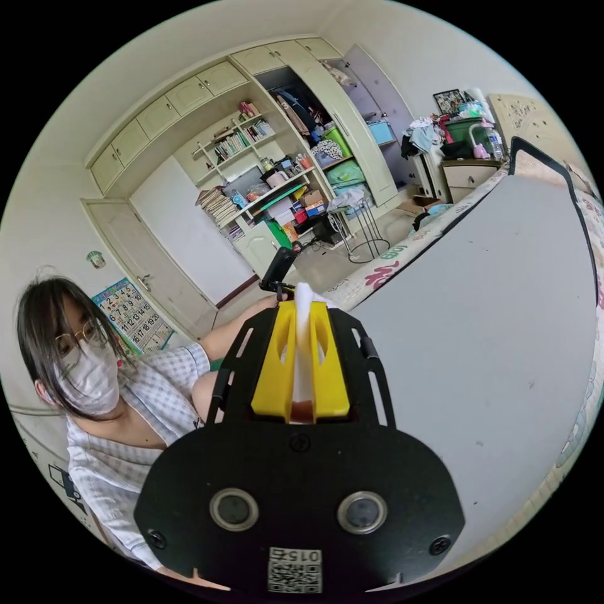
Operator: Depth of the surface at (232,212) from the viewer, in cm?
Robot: 167.8 cm
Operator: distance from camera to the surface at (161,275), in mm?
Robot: 1836 mm
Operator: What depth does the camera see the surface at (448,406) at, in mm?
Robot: 148 mm
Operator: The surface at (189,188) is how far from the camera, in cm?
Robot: 182.5 cm
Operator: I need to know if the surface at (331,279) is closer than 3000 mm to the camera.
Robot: yes
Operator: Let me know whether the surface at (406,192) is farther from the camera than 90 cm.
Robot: yes
